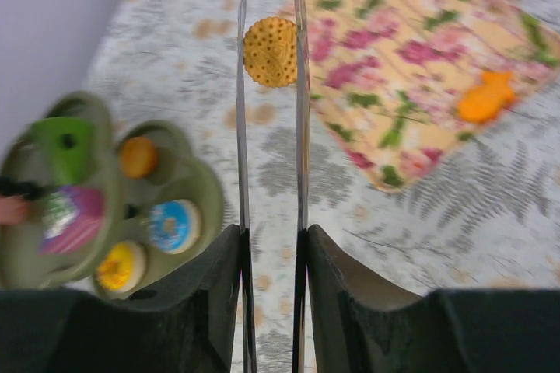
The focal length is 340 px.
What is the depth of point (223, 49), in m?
0.499
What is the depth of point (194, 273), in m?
0.090
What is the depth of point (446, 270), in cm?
31.2
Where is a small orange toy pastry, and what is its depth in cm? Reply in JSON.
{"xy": [489, 97], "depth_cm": 31.4}
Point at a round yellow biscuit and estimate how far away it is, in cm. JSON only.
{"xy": [269, 40], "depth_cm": 17.7}
